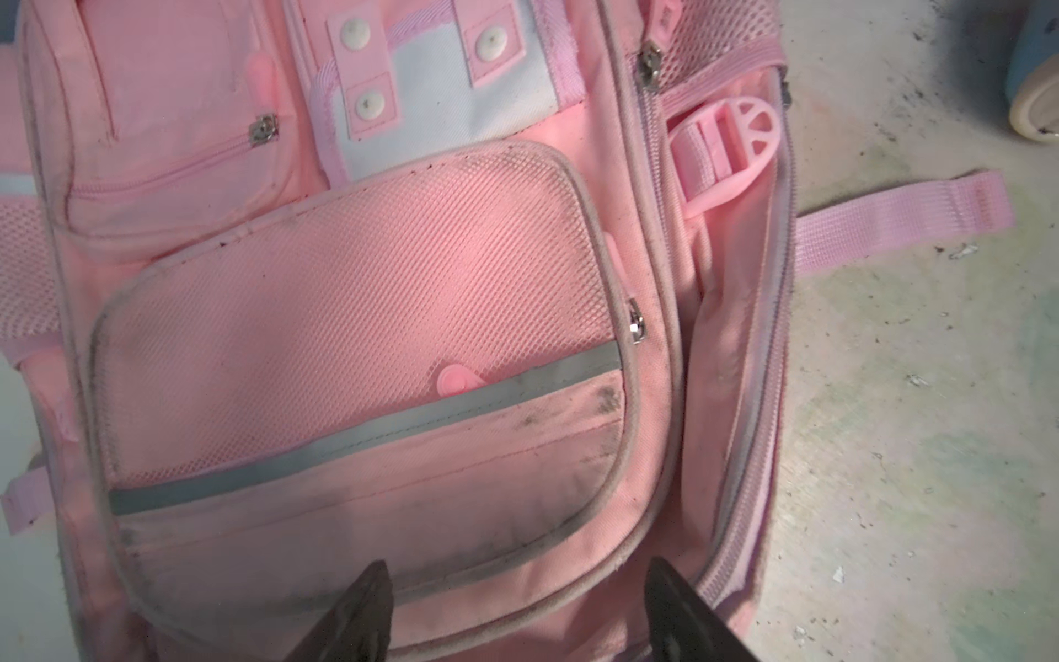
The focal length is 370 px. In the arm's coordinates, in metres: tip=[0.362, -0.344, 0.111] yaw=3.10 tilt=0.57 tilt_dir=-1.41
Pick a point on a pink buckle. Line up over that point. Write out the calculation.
Pink buckle: at (739, 144)
Going straight down, the gripper lands at: (524, 529)
Offset right in the image ≈ 0.074 m
Offset up in the image ≈ 0.121 m
Image right, in the arm's axes = (cos(yaw), sin(yaw)) = (cos(3.10), sin(3.10)) = (-0.999, 0.042)
Image up, in the arm's axes = (-sin(yaw), cos(yaw)) = (-0.042, -0.999)
Move = offset right × image right + offset up × image up = 0.074 × (-0.999, 0.042) + 0.121 × (-0.042, -0.999) = (-0.079, -0.118) m
New position = tip + move = (0.362, -0.344) + (-0.079, -0.118) = (0.283, -0.462) m
Distance to move = √((-0.079)² + (-0.118)²) = 0.142 m
Lined up before moving (within 0.02 m)? 0.142 ≥ 0.02, so no
